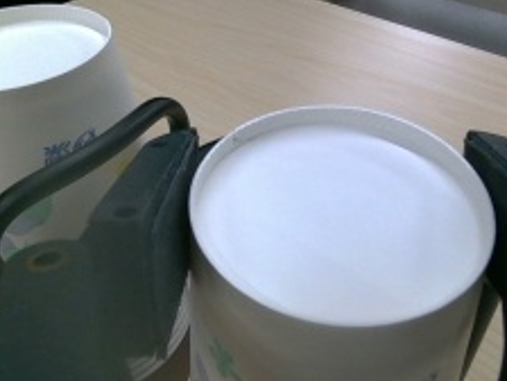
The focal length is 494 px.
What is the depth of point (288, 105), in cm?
36.2
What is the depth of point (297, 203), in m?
0.084
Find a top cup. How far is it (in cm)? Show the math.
Location: (340, 248)
Edges: (193, 257), (489, 257)
Apparent size = 489 − 193 = 296 px
Real size ≈ 4.6 cm
Distance from the camera = focal length × real size ÷ apparent size = 494 × 4.6 ÷ 296 = 7.7 cm
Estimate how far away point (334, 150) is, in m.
0.095
